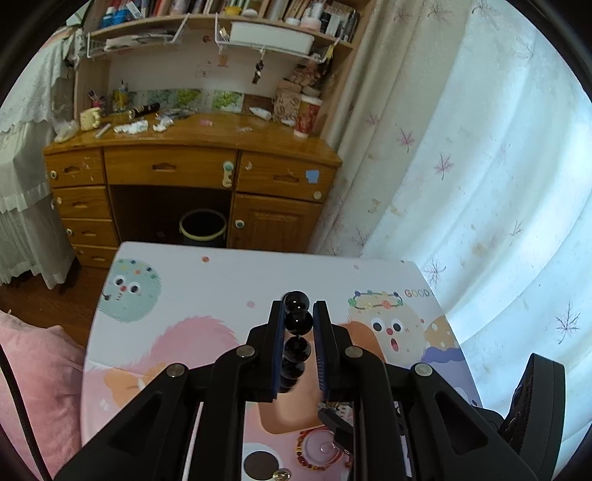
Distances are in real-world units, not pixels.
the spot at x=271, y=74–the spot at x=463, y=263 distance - 111.8 centimetres.
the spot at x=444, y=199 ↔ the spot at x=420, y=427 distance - 54.3 centimetres.
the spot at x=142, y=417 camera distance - 4.3 centimetres.
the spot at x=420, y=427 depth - 4.2 centimetres.
